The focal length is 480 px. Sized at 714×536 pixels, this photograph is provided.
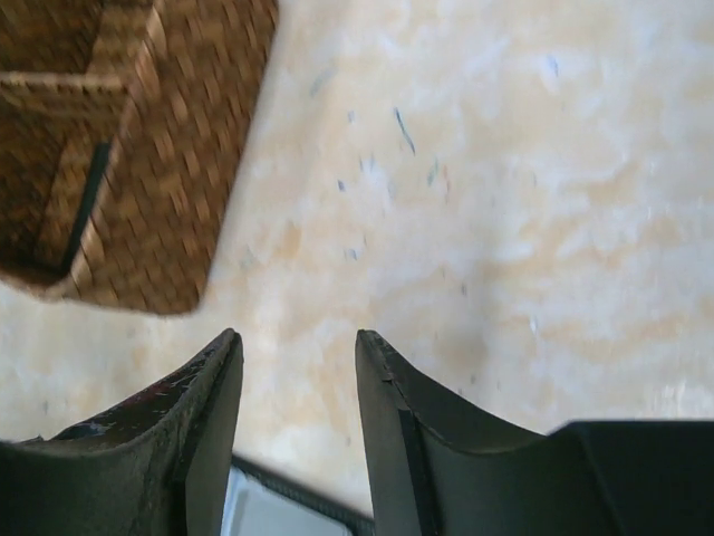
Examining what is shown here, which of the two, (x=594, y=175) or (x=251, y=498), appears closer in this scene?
(x=594, y=175)

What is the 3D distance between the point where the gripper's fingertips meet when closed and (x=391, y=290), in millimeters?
79

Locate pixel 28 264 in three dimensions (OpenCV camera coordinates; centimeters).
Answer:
(-21.8, -0.3, 29.9)

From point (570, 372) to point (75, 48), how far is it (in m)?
0.350

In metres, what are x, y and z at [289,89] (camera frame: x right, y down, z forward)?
(-0.036, -0.095, 0.256)

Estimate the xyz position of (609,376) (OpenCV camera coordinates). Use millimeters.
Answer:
(93, 40, 185)

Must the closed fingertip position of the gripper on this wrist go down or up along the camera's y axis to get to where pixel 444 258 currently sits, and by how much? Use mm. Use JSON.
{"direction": "up", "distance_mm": 26}

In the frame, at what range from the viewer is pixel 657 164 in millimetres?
191

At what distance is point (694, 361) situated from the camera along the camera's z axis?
0.177 meters

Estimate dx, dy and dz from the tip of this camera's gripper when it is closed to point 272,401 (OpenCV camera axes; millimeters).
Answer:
(-24, 43, 84)

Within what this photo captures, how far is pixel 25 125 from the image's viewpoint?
0.940ft

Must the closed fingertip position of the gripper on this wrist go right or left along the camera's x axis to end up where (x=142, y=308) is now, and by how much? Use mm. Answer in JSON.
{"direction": "left", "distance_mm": 85}

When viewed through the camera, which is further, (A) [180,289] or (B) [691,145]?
(A) [180,289]

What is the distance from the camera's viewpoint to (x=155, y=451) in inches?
2.37

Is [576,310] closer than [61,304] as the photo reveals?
Yes

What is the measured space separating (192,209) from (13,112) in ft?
0.509

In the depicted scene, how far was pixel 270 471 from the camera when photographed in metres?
0.226

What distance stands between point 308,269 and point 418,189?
0.065 m

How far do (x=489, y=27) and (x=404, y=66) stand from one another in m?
0.040

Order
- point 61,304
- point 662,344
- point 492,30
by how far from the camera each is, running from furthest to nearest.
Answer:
1. point 61,304
2. point 492,30
3. point 662,344

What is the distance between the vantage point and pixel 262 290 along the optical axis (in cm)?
24.2

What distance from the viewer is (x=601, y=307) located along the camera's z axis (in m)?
0.190

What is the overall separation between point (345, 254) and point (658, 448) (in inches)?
7.79

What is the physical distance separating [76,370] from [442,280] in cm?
22.7

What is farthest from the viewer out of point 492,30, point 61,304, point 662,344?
point 61,304

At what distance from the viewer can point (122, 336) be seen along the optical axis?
272 mm

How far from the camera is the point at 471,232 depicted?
0.211 meters
